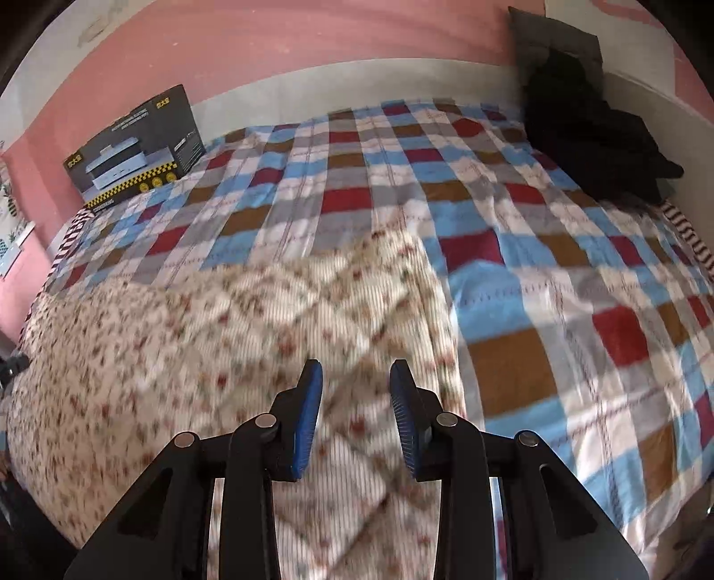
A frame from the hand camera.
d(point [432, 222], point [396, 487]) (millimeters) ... 303
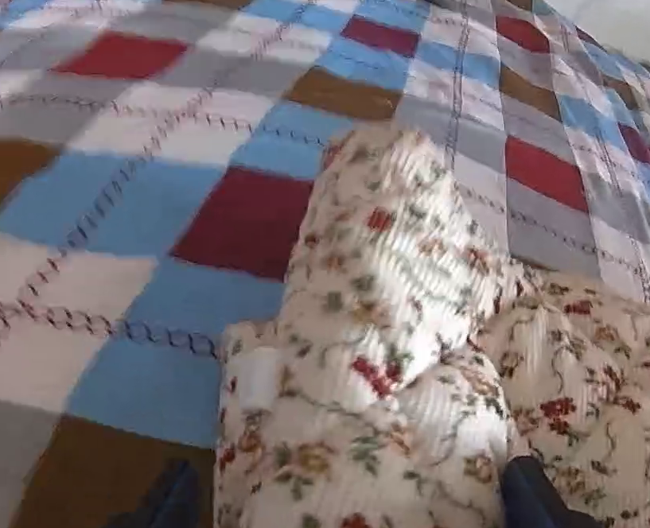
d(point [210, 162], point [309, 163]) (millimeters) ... 54
